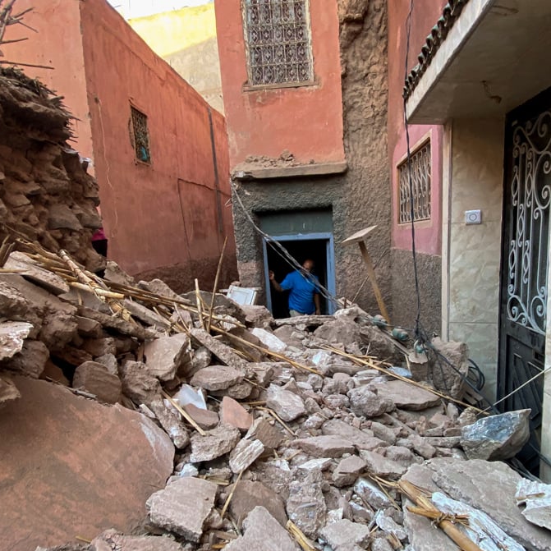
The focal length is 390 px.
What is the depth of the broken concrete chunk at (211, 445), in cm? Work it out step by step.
Endpoints: (189, 454), (240, 433)
Actual span ≈ 25.0 cm
Span in the image = √((240 − 189)² + (454 − 433)²) = 55 px
Depth = focal length × actual span / span in the image = 390 × 25.0 / 55 = 177.3 cm
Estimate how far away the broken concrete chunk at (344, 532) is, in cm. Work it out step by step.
Endpoints: (319, 534), (370, 532)
Actual span ≈ 19.5 cm
Span in the image = √((370 − 319)² + (534 − 532)²) = 51 px
Depth = focal length × actual span / span in the image = 390 × 19.5 / 51 = 149.1 cm
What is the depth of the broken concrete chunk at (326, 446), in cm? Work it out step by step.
Endpoints: (290, 445), (355, 447)
Actual span ≈ 32.2 cm
Span in the image = √((355 − 290)² + (447 − 445)²) = 65 px
Depth = focal length × actual span / span in the image = 390 × 32.2 / 65 = 193.2 cm
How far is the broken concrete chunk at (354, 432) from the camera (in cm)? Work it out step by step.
Endpoints: (325, 422), (384, 446)
Actual span ≈ 35.7 cm
Span in the image = √((384 − 325)² + (446 − 422)²) = 64 px
Depth = focal length × actual span / span in the image = 390 × 35.7 / 64 = 217.5 cm
